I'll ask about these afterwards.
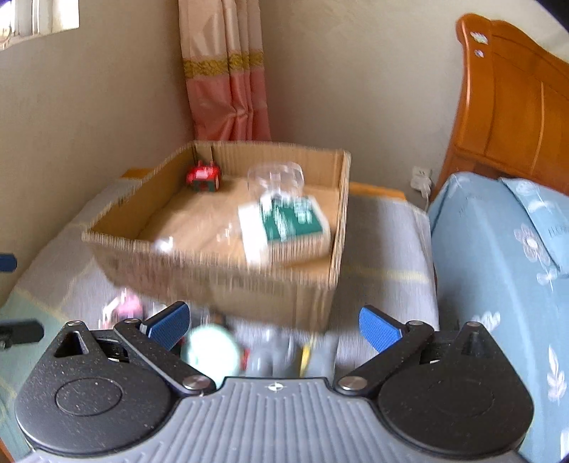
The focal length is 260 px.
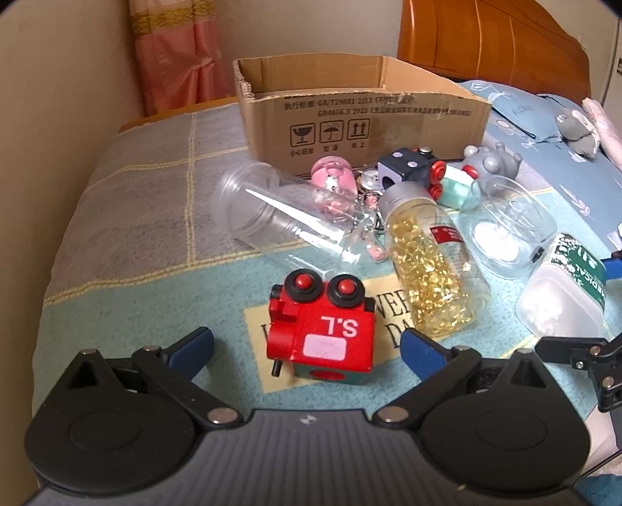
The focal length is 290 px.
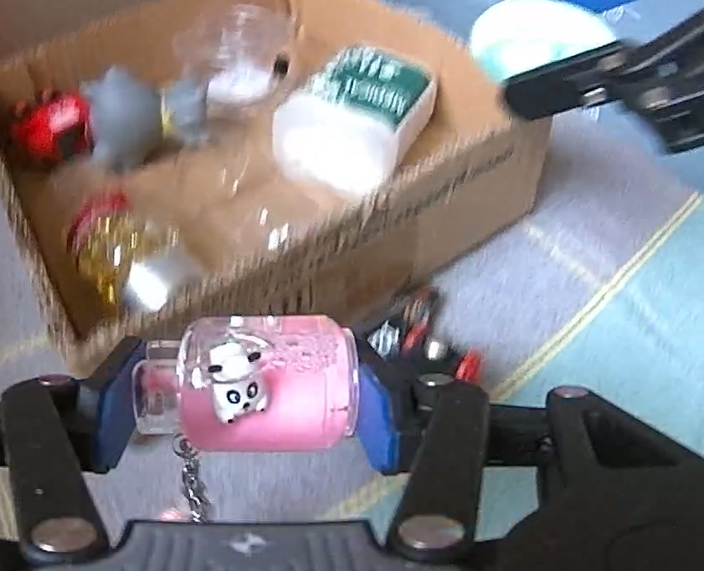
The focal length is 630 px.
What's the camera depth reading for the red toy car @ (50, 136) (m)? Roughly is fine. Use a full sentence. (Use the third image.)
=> In camera coordinates, the red toy car @ (50, 136) has a depth of 0.33 metres.
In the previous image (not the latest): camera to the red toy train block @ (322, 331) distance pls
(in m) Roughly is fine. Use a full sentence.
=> The range from the camera to the red toy train block @ (322, 331) is 0.13 metres.
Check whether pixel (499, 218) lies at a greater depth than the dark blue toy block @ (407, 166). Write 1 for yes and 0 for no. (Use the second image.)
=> 1
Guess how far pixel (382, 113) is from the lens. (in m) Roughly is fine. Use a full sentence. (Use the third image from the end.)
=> From the look of it, pixel (382, 113) is 0.87 metres from the camera.
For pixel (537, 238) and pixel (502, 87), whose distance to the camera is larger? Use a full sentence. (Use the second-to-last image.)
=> Ranking pixel (537, 238) and pixel (502, 87) by depth, the farther comes out as pixel (502, 87).
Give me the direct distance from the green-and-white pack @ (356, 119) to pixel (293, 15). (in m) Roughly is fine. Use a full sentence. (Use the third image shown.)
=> The segment joining the green-and-white pack @ (356, 119) and pixel (293, 15) has a length of 0.19 metres.
